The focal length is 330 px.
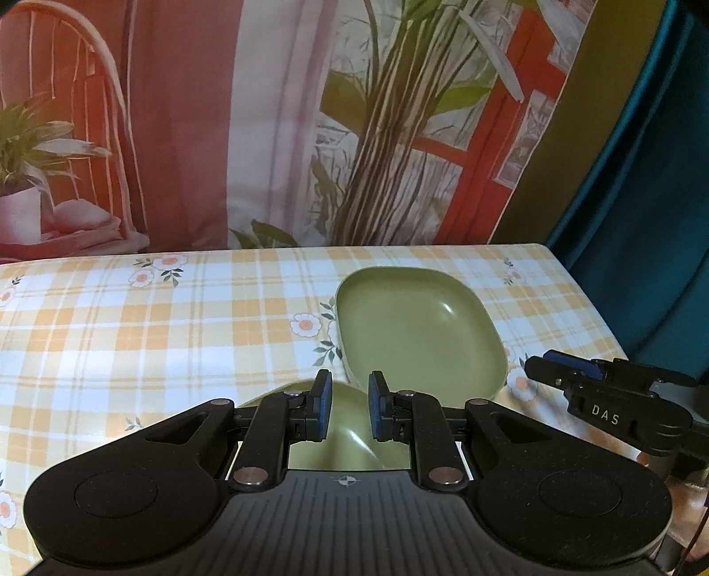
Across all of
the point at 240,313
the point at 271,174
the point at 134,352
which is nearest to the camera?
the point at 134,352

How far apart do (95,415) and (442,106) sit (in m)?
0.42

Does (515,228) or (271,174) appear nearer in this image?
(271,174)

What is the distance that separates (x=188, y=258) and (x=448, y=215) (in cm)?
31.5

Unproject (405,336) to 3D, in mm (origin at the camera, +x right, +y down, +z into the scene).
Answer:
(48, 33, 271)

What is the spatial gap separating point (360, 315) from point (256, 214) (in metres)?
0.19

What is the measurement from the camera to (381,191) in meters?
0.38

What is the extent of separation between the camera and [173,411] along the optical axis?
0.637ft

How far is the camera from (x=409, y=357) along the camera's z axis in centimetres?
25.9

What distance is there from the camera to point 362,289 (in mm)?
282

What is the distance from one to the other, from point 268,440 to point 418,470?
0.04 metres

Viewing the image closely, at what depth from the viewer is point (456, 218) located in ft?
1.37

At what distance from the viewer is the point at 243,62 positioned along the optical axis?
23.3 centimetres

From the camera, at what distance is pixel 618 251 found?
15.73 inches

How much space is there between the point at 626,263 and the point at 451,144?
0.35m

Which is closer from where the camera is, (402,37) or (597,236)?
(402,37)

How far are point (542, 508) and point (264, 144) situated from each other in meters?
0.35

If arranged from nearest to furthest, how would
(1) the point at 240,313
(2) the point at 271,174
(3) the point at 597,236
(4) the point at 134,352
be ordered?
(4) the point at 134,352 → (1) the point at 240,313 → (2) the point at 271,174 → (3) the point at 597,236

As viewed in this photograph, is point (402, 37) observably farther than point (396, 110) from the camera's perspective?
No

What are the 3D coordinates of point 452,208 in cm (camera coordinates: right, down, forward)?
(13.6, -11.2, 40.4)

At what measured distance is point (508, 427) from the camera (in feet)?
0.26

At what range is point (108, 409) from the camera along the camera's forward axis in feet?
0.59

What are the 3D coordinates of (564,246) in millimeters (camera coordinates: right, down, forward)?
(422, -97, 538)
